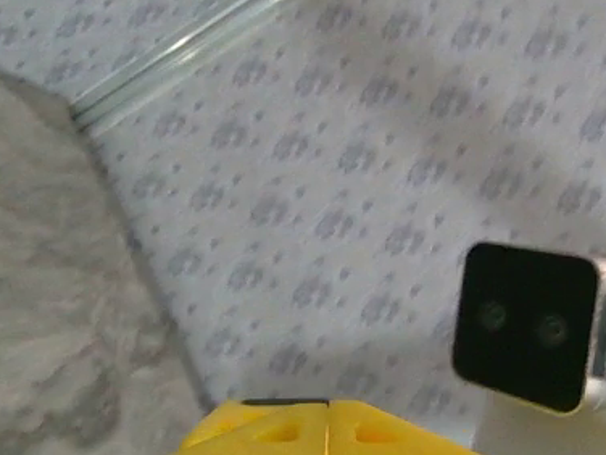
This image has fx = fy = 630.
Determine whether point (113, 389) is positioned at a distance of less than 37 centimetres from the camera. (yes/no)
no
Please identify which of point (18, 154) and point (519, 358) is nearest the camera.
point (519, 358)
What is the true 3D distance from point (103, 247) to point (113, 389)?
18.4 centimetres
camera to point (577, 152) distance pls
71.2 centimetres
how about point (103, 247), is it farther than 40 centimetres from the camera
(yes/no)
yes
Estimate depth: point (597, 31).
71.8 centimetres
